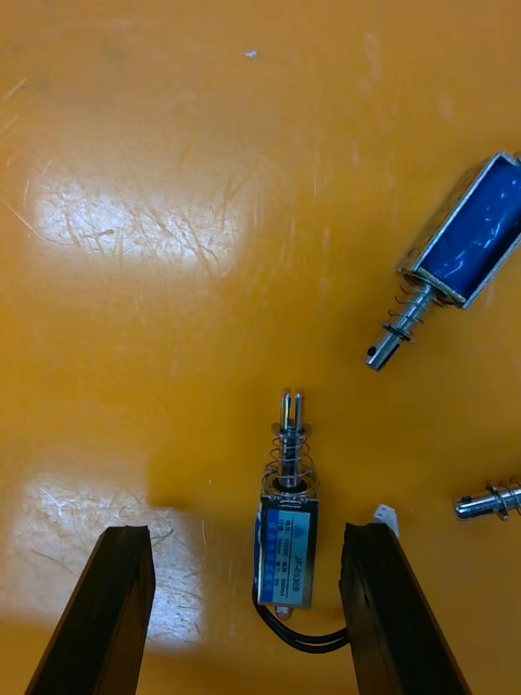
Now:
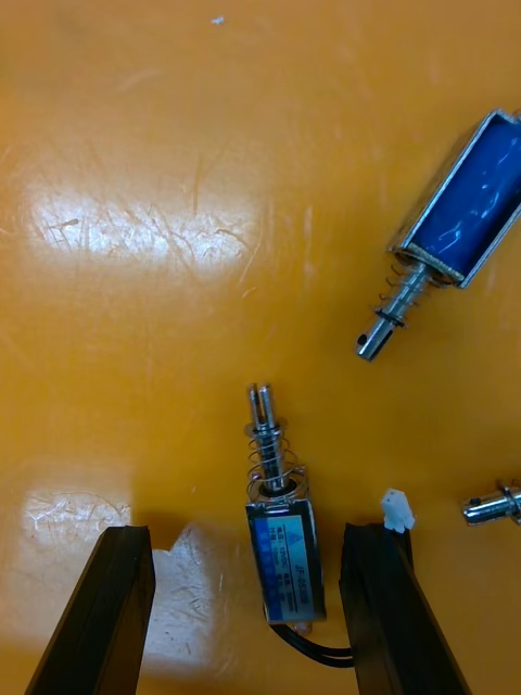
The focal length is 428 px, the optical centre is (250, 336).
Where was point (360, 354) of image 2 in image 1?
[369, 364]
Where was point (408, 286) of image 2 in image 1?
[415, 304]
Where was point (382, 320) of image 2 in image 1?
[390, 334]
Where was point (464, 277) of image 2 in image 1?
[465, 299]
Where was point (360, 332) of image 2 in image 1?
[370, 344]
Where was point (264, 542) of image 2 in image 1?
[271, 531]
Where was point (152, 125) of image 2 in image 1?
[186, 146]
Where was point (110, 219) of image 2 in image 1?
[143, 231]
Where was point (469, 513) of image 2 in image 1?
[460, 509]
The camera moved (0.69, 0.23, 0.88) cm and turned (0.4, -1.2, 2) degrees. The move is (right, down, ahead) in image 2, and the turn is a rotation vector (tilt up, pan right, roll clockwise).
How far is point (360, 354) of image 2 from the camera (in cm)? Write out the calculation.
Match in image 1: (369, 364)
Lens distortion: small
With the camera's turn undone = (369, 364) rotated by (-0.4, 1.2, -2) degrees = (380, 363)
Disparity in x = 380 - 360 = 20 px
Pixels from centre = 380 - 250 = 130 px
Depth = (focal length * move right - pixels from centre * move ahead) / disparity = (428 * 0.69 - 130 * 0.88) / 20 = (295.32 - 114.4) / 20 = 180.92 / 20 = 9.0 cm
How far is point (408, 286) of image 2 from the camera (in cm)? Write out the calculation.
Match in image 1: (415, 304)
Lens distortion: small
With the camera's turn undone = (415, 304) rotated by (-0.4, 1.2, -2) degrees = (424, 301)
Disparity in x = 424 - 408 = 16 px
Pixels from centre = 424 - 250 = 174 px
Depth = (focal length * move right - pixels from centre * move ahead) / disparity = (428 * 0.69 - 174 * 0.88) / 16 = (295.32 - 153.12) / 16 = 142.2 / 16 = 8.9 cm
